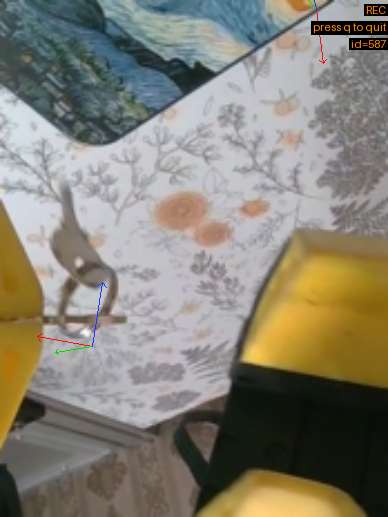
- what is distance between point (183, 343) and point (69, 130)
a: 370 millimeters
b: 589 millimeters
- a
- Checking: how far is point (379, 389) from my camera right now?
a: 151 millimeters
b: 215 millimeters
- a
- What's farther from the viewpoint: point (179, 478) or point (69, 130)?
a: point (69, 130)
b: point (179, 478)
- b
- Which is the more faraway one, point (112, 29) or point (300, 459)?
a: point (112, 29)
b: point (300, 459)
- a
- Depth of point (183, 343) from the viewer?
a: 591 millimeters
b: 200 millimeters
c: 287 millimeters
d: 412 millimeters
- a
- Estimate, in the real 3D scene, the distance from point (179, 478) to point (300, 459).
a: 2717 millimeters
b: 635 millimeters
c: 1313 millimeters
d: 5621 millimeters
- b
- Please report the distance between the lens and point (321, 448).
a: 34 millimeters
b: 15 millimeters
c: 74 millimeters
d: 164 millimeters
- d
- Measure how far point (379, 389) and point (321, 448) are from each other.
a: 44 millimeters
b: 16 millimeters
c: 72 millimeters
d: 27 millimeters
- d
